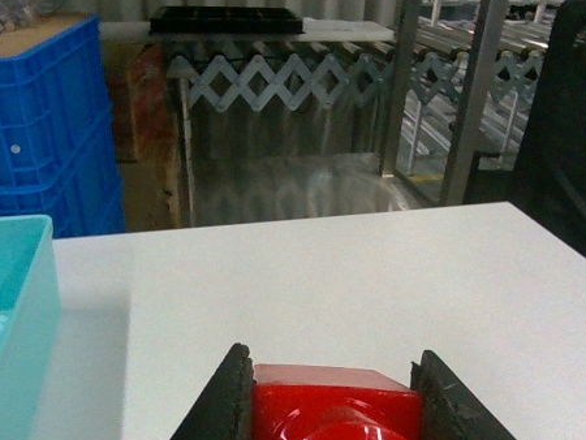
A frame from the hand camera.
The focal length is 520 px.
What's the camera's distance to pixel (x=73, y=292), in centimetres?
54.6
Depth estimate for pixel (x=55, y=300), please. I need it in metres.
0.487
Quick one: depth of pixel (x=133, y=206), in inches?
44.8
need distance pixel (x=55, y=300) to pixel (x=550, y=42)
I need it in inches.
38.9
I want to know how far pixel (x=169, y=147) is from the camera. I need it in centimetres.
119.6
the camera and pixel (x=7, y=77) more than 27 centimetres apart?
yep
